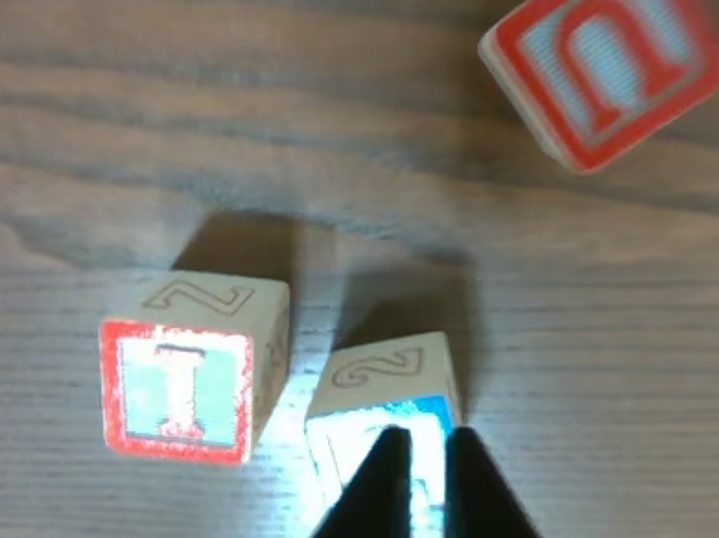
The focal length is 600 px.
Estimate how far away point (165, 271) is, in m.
0.143
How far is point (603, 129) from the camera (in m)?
0.101
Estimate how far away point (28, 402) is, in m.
0.154
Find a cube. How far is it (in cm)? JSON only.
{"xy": [194, 332], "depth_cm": 11.4}
